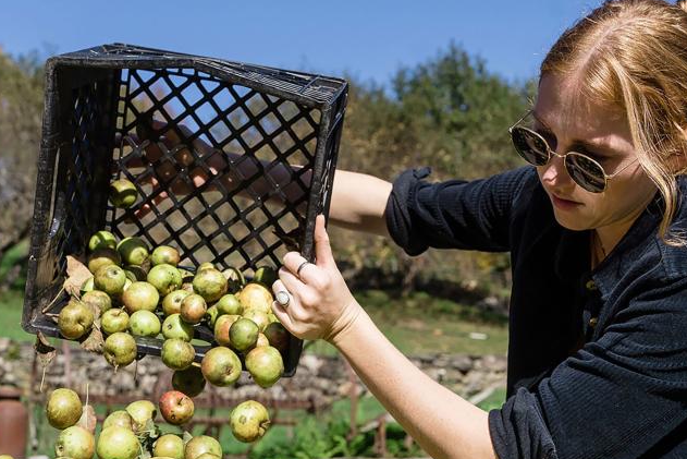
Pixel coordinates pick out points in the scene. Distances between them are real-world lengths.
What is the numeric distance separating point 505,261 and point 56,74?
96.1 ft

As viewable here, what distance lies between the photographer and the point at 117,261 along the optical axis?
291 centimetres

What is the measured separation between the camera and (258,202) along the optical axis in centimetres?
278

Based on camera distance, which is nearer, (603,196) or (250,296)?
(603,196)

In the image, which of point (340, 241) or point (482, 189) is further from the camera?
point (340, 241)

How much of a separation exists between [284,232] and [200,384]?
502mm

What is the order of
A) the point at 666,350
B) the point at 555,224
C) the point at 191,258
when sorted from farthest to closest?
the point at 191,258
the point at 555,224
the point at 666,350

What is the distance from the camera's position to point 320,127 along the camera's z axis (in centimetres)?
231

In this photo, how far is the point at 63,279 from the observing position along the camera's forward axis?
9.31ft

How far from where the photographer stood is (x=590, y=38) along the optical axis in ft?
7.12

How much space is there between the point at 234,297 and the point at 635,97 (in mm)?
1229

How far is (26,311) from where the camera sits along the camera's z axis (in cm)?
249

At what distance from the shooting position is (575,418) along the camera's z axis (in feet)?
6.61

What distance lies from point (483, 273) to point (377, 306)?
206 inches

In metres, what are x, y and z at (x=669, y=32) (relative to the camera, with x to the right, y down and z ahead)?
(0.73, -0.44, 2.15)

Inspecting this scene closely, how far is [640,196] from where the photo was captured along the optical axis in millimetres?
2224

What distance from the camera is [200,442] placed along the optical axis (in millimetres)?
2385

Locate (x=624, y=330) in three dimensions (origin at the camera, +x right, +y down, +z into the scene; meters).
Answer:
(0.59, 0.21, 2.03)

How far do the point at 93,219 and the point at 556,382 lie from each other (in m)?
1.62

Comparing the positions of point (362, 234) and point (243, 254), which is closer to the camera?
point (243, 254)

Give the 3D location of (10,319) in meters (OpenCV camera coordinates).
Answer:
(-7.73, 2.10, 21.84)

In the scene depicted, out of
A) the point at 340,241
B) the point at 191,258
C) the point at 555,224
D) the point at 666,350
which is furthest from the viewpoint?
the point at 340,241

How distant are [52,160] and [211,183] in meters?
0.58
